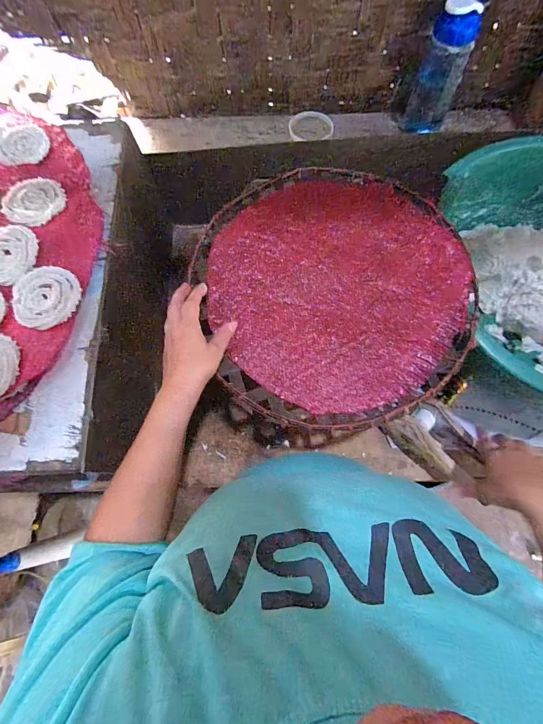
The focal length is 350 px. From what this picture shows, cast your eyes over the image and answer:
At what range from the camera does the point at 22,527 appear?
1217 mm

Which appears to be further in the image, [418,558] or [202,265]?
[202,265]

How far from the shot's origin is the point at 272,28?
592mm

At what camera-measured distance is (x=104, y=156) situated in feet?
1.733

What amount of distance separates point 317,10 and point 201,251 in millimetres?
450

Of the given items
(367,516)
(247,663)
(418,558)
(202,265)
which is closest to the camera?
(247,663)

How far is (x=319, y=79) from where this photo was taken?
0.669 m

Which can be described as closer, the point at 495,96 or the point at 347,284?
the point at 347,284

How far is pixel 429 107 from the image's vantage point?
25.21 inches

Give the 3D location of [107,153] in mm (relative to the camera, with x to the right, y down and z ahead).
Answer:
(-247, -314, 531)

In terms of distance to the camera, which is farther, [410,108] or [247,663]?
[410,108]

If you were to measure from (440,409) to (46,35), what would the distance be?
0.926 meters

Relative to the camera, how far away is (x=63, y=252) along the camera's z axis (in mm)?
456

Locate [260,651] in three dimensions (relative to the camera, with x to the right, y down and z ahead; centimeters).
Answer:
(-0.6, 16.4, 20.0)

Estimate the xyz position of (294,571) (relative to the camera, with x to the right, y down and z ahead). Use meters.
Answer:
(0.016, 0.148, 0.249)

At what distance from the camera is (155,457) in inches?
14.82

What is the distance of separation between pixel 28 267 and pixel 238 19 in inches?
20.81

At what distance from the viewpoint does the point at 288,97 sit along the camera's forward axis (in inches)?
27.74

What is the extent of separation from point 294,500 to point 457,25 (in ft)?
2.388

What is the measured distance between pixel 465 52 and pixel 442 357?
0.498 m

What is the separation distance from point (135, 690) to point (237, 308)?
380mm

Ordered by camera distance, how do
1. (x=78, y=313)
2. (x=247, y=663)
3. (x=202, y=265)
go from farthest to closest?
(x=202, y=265) > (x=78, y=313) > (x=247, y=663)

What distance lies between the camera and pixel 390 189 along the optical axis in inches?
20.35
